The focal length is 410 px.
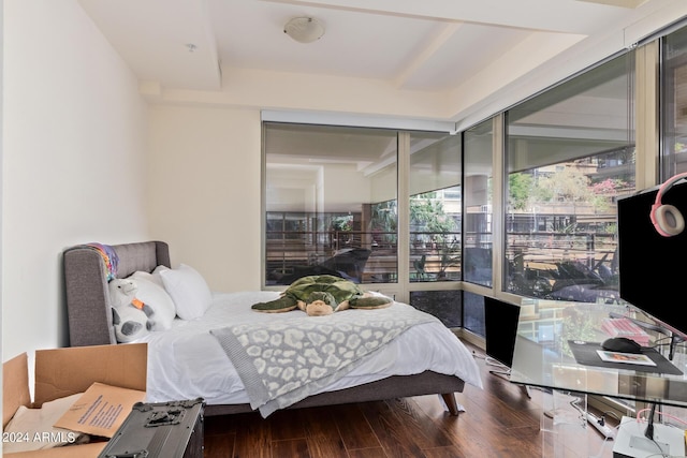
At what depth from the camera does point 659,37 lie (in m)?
2.29

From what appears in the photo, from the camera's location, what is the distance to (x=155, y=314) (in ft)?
7.52

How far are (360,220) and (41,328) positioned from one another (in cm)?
297

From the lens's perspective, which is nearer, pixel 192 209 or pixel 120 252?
pixel 120 252

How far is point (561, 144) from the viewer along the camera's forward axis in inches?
121

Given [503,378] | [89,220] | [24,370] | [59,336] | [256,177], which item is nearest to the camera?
[24,370]

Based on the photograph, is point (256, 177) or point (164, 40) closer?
point (164, 40)

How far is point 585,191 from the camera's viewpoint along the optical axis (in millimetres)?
2844

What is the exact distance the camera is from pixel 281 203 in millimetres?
4133

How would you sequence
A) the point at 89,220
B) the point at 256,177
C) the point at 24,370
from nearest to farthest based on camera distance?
the point at 24,370
the point at 89,220
the point at 256,177

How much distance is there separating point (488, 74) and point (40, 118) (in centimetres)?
322

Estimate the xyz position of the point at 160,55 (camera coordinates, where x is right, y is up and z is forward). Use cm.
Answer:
(-131, 125, 292)

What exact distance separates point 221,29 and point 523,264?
3.09 metres

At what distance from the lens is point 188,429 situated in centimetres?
140

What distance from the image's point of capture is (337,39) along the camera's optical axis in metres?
3.19

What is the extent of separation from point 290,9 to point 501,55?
1.74 m

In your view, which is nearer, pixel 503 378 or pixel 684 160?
pixel 684 160

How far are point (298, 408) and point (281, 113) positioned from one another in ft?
8.82

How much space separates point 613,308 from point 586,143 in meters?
1.30

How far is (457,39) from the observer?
3021mm

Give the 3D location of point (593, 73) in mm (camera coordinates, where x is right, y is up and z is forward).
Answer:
(1720, 1072, 2809)

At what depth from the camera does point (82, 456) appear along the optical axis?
4.40 feet

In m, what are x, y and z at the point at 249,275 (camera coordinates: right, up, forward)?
(-0.90, -0.44, 3.93)
